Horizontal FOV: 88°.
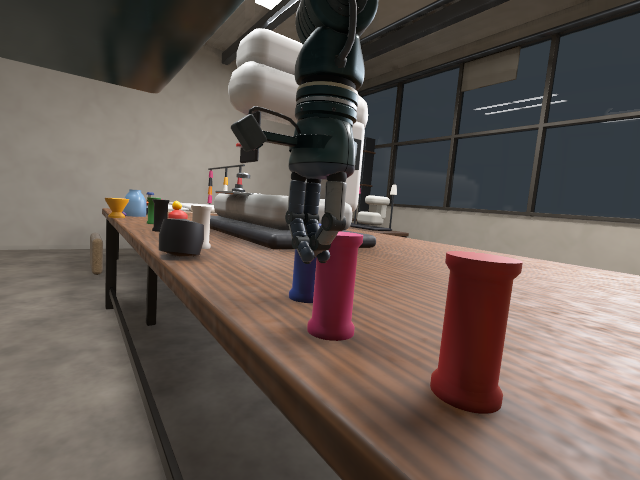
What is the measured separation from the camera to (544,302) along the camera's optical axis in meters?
0.693

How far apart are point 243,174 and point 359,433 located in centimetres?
111.9

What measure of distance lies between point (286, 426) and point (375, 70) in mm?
6143

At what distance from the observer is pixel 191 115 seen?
5585 mm

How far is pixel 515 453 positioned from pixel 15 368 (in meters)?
2.266

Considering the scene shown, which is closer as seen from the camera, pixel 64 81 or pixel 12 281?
pixel 12 281

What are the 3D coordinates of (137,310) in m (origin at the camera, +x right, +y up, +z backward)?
(-1.434, -0.554, -2.625)

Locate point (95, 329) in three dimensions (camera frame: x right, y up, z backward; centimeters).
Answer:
(-148.9, -59.4, -221.6)

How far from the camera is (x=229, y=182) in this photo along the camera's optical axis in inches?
240.85

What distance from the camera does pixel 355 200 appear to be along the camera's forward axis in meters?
1.479

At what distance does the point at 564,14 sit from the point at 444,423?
531.8 centimetres

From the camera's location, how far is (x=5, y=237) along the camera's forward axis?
4440 millimetres

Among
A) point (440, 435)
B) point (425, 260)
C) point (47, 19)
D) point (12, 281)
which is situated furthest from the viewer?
point (12, 281)

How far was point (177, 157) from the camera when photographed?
18.194 feet

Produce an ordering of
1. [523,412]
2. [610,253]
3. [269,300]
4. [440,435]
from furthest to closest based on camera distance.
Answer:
[610,253] → [269,300] → [523,412] → [440,435]

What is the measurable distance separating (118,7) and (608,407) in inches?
19.08

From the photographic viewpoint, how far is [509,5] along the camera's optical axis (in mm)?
3904

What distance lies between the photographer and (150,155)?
5.310 meters

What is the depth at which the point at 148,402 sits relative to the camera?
121.5 centimetres

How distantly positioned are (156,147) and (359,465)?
5.978m

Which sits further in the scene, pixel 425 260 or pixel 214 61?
pixel 214 61

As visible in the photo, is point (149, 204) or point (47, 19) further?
point (149, 204)

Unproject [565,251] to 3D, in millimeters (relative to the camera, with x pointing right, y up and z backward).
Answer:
(2846, -133, -3873)
